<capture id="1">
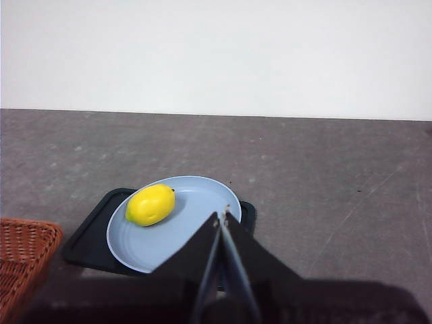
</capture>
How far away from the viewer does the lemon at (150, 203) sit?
44.8 cm
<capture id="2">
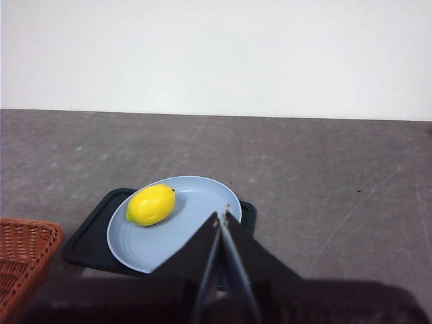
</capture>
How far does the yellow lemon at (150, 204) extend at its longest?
7.9 cm
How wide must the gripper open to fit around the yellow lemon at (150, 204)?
5.5 cm
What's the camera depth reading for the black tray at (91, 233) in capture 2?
47.5 cm
